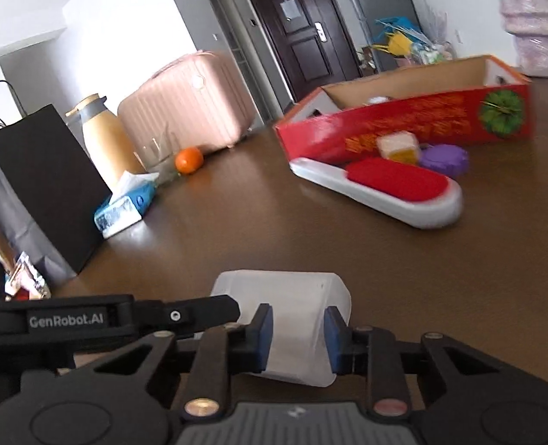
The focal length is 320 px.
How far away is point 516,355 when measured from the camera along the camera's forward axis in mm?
122

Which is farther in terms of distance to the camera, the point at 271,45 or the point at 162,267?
the point at 271,45

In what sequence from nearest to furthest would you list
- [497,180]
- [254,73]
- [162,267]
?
[497,180] → [162,267] → [254,73]

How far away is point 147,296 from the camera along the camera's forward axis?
1.091 ft

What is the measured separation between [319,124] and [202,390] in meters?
0.360

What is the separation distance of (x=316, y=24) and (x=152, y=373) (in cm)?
489.4

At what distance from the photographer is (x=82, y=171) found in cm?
60.4

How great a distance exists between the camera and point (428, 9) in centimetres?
181.3

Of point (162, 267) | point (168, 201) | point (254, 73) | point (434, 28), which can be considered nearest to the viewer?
point (162, 267)

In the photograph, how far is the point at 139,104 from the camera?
0.685 m

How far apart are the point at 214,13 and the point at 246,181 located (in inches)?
136.59

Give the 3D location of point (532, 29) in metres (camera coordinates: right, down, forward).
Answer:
(0.471, -0.376, 0.371)

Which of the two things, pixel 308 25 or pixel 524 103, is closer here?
pixel 524 103

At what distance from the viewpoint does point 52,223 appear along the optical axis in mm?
478

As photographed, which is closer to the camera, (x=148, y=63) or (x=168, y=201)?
(x=168, y=201)

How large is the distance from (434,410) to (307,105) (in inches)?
19.69

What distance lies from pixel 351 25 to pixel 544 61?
14.071 ft

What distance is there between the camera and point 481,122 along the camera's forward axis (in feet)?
0.957

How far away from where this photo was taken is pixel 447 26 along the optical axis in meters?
1.564

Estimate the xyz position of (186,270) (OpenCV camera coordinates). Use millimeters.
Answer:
(-97, 52, 344)

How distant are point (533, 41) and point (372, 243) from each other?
574 mm

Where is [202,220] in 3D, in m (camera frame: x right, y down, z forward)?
(-0.099, -0.004, 0.439)

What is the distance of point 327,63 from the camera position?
427.4 cm
